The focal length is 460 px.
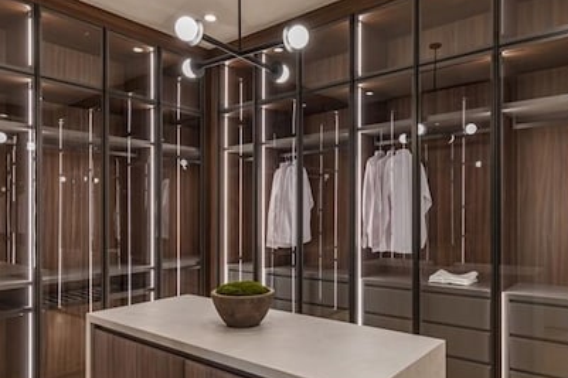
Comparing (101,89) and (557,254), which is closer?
(557,254)

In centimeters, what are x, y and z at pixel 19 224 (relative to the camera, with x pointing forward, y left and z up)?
(326, 187, -26)

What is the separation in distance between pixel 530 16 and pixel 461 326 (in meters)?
1.97

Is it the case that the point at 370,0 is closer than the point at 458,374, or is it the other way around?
the point at 458,374

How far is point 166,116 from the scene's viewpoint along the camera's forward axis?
4.34 m

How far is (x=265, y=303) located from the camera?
2009mm

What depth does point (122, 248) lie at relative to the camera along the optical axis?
153 inches

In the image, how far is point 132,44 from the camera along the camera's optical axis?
4080 mm

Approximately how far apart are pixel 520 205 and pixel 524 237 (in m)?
0.20

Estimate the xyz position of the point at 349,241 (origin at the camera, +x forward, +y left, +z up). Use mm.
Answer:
(3628, -511, -417)

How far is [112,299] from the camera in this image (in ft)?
12.6

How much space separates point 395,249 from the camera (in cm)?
342

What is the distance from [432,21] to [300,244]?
6.44 ft

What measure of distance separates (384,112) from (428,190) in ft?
2.30

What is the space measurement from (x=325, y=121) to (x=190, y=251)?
1841 millimetres

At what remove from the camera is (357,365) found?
151 cm

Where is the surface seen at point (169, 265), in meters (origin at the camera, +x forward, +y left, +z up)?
(4.31, 1.08, -0.72)

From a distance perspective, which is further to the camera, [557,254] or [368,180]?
[368,180]

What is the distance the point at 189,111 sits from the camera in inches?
179

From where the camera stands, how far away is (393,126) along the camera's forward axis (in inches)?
139

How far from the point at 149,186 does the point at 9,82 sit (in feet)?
4.42
